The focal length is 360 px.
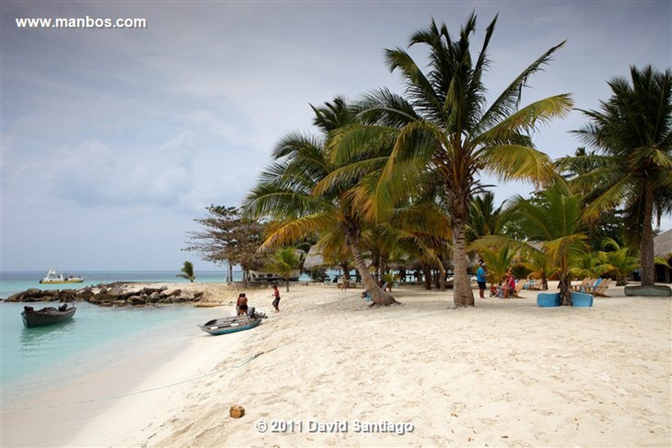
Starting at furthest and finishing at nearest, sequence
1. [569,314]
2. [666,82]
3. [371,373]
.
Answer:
[666,82]
[569,314]
[371,373]

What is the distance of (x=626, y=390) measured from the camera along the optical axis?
148 inches

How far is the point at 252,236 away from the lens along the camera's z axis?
3028 cm

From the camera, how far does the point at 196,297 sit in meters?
28.4

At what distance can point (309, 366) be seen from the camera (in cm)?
571

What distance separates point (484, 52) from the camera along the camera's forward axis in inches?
388

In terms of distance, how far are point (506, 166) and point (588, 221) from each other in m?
8.11

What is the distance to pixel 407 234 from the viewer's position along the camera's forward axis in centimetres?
1616

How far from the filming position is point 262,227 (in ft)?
99.3

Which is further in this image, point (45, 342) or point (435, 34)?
point (45, 342)

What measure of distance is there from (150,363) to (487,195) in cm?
2270

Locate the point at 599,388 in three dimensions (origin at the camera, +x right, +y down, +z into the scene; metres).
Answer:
(2.78, 1.74, 3.82)

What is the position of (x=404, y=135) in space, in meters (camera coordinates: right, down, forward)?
(1.62, -2.12, 8.61)

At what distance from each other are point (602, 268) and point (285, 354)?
60.2 ft

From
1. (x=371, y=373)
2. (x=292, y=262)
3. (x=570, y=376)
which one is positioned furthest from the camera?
(x=292, y=262)

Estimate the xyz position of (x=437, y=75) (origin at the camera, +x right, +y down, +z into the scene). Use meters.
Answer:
(2.87, -4.18, 10.22)

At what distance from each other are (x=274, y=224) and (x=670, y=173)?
1345 centimetres

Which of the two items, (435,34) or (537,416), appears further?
(435,34)

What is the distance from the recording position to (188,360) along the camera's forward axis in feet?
31.6

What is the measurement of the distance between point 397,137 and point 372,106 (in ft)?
6.30

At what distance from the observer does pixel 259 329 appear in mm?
12188

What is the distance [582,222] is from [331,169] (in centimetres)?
974

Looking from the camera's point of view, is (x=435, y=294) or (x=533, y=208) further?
(x=435, y=294)
